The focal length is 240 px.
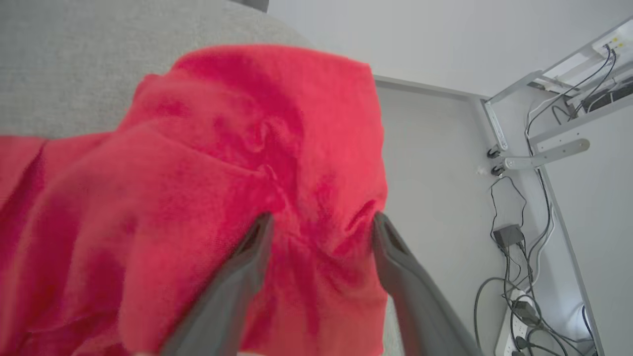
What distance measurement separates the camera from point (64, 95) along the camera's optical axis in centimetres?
16.6

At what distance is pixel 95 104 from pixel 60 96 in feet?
0.073

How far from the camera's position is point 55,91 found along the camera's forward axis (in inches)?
6.46

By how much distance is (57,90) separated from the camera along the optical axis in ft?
0.542

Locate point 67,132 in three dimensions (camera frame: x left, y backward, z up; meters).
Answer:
(0.168, -0.158, 0.031)

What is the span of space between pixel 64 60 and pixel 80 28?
3.9cm

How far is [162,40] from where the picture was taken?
22.3 centimetres

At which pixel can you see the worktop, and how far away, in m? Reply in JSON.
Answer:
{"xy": [60, 74], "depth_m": 0.170}

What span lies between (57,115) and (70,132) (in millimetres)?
17

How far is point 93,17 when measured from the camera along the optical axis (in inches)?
7.96

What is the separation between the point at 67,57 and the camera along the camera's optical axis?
0.583ft

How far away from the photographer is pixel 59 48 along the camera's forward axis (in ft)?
0.584

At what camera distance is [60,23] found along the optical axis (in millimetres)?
187

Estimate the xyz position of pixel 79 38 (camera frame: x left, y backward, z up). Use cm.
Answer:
(19.3, -18.8, 11.4)

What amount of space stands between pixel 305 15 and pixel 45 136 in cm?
48.9
